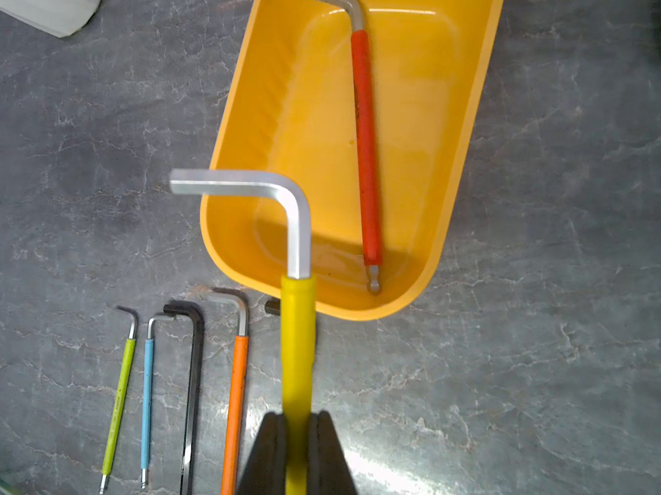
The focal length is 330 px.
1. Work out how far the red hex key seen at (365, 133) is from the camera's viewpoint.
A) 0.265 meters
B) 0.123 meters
A
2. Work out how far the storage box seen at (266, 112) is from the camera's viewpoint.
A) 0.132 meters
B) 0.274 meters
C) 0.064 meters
B
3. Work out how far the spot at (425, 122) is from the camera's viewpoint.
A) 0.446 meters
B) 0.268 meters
B
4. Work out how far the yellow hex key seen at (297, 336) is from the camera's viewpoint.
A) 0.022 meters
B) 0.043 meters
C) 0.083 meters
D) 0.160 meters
C
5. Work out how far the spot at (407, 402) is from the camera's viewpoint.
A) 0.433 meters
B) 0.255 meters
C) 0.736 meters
B
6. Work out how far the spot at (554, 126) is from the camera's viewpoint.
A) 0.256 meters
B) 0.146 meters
A
